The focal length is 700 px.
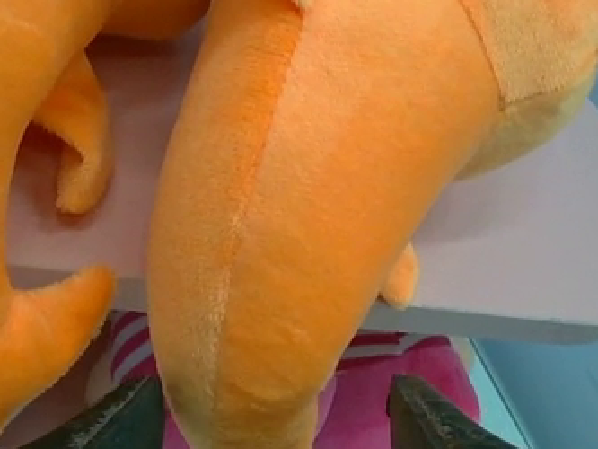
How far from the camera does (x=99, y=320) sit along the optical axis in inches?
6.21

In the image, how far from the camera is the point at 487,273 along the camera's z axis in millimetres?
235

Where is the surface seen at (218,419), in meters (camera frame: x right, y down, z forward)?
(-0.017, 0.042, 0.148)

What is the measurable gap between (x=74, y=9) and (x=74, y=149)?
0.114ft

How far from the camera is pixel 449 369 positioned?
0.328 metres

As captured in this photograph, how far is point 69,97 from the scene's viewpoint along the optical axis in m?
0.161

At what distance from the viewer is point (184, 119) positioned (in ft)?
0.523

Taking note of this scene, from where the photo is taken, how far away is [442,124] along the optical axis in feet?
0.527

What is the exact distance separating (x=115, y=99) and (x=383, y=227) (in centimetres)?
9.0

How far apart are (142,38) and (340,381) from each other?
0.179m

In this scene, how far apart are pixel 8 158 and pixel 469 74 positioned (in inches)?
3.94

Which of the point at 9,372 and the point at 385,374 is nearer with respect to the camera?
the point at 9,372

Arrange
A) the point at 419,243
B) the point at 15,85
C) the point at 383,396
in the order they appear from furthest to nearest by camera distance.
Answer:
the point at 383,396, the point at 419,243, the point at 15,85

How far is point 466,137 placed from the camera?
16.9 cm

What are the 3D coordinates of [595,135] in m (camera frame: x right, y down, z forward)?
(0.139, -0.041, 0.335)

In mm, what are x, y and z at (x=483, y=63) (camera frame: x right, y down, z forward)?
(42, -36, 166)

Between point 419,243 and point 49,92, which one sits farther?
point 419,243

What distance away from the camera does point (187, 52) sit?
0.227 metres

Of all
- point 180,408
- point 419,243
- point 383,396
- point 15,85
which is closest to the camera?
point 15,85

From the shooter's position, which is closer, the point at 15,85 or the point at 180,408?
the point at 15,85

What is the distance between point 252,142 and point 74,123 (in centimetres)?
4.6

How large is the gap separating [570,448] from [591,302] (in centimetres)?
52.2

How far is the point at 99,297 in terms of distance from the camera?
0.156m
